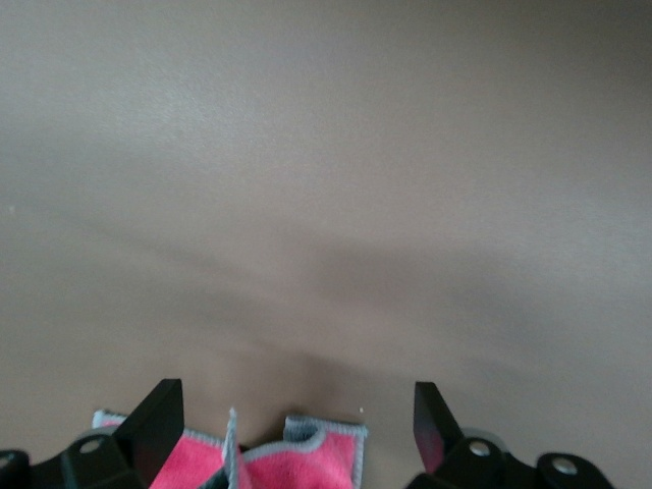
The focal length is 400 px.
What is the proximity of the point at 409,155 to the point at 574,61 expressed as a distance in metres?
0.101

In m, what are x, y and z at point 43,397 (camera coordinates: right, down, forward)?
(-0.178, 0.095, 0.243)

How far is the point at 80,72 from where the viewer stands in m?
0.218

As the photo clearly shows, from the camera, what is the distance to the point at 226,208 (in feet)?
0.740

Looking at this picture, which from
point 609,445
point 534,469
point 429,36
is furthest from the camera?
point 609,445

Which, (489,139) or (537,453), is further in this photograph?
(537,453)

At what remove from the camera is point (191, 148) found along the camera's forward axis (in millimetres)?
222

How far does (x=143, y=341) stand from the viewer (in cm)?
23.7

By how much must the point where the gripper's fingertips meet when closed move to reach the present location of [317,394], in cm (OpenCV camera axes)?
(0.4, 3.0, 7.5)

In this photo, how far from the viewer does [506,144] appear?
8.56 inches

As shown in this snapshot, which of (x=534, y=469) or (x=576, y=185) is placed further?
(x=576, y=185)

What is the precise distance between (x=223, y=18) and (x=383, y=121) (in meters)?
0.103

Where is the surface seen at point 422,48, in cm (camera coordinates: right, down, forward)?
(5.1, -10.7, 21.2)

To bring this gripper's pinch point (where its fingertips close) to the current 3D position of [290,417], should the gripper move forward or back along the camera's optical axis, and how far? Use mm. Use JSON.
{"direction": "forward", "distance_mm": 72}

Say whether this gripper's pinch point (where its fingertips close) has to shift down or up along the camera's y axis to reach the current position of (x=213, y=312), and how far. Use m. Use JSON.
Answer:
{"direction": "up", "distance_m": 0.021}

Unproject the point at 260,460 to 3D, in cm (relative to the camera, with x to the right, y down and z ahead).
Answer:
(-4.0, 12.6, 23.0)

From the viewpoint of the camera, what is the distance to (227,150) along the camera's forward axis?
8.72 inches

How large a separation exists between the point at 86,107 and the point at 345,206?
15.7 cm

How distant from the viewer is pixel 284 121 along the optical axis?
219 millimetres

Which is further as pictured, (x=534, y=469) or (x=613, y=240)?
(x=613, y=240)

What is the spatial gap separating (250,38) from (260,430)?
0.229m

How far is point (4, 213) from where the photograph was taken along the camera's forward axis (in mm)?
229

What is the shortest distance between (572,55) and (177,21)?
21.5 cm

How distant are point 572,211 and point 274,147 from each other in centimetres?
17.2

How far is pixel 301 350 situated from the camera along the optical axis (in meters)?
0.235

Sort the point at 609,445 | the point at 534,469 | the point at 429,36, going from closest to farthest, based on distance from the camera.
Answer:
the point at 534,469
the point at 429,36
the point at 609,445

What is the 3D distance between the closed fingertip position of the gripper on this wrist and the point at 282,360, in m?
0.075
